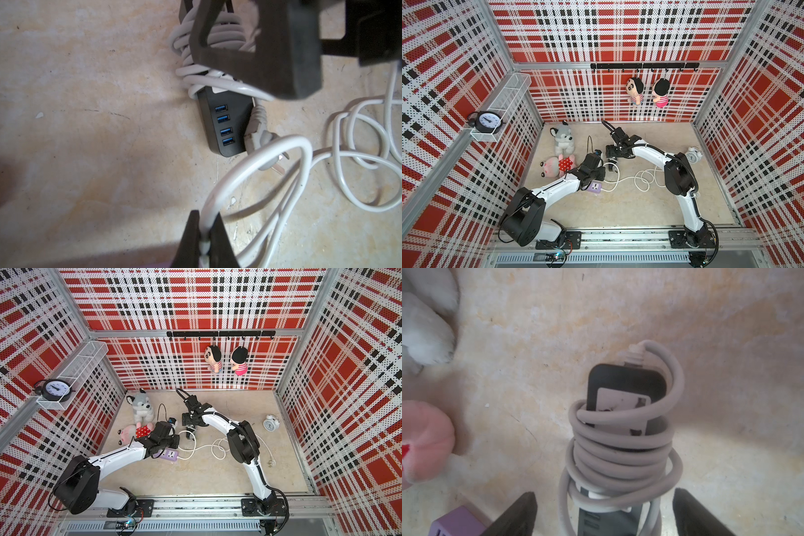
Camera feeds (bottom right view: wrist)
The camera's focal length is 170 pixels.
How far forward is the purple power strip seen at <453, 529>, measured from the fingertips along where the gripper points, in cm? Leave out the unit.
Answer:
6
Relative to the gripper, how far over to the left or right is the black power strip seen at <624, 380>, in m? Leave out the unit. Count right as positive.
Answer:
0.01
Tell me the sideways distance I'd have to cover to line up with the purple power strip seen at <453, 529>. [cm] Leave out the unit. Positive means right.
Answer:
-19
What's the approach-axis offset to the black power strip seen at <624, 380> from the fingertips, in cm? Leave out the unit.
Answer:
3
